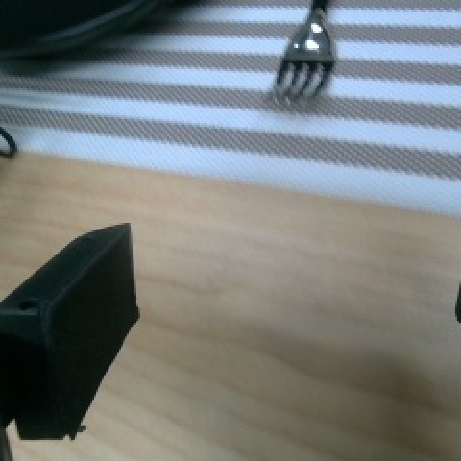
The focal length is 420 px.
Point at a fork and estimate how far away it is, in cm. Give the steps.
Location: (308, 62)
Opposite edges: (288, 46), (334, 61)
Apparent span = sqrt((334 - 288)^2 + (61 - 46)^2) = 48 px
Real span ≈ 2.3 cm
Depth = focal length * real span / apparent span = 420 * 2.3 / 48 = 20.1 cm
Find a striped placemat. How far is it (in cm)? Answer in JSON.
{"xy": [148, 100], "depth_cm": 19.7}
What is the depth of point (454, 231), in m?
0.14
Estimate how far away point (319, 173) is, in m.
0.16
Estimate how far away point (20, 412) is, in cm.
6.7
